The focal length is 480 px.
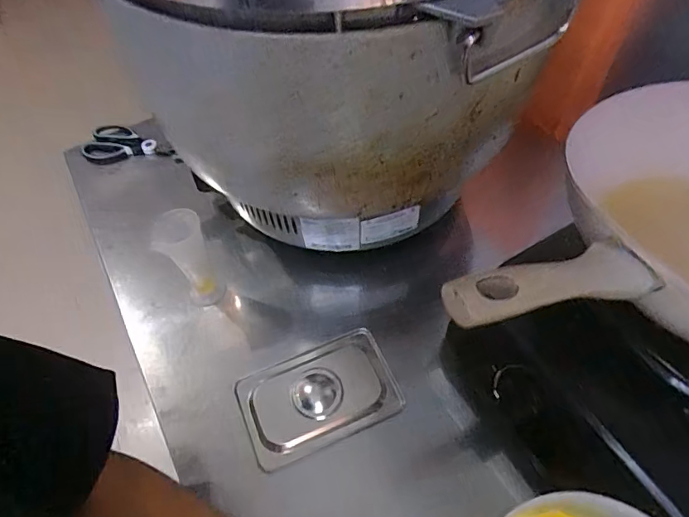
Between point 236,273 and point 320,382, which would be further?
point 236,273

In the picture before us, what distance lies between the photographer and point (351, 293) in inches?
27.29

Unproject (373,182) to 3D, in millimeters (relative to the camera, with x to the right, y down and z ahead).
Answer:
(27, -69, 439)

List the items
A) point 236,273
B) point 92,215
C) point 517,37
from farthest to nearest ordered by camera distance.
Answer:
point 92,215
point 236,273
point 517,37

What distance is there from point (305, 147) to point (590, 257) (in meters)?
0.242

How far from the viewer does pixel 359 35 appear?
0.320 meters

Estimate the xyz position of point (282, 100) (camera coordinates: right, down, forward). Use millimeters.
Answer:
(-49, -124, 372)

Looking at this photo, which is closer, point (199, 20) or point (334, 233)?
point (199, 20)

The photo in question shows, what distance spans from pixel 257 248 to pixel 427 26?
0.407 metres

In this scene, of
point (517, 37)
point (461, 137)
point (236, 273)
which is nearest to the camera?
point (517, 37)

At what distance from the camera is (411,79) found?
0.353 meters

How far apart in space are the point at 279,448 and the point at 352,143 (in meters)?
0.331

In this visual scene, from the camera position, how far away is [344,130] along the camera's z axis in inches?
15.26

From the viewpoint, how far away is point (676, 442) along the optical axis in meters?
0.470

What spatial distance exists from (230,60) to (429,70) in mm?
147

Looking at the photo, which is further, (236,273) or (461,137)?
(236,273)

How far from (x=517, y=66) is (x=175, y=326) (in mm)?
489

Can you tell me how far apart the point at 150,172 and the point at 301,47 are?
51.8 cm

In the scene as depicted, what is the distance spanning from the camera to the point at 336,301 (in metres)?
0.695

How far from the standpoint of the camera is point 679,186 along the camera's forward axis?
50.3 cm

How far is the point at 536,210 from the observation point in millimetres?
802

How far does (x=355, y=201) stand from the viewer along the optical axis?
1.522 feet

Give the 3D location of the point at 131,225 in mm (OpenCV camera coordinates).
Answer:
(-327, -50, 725)
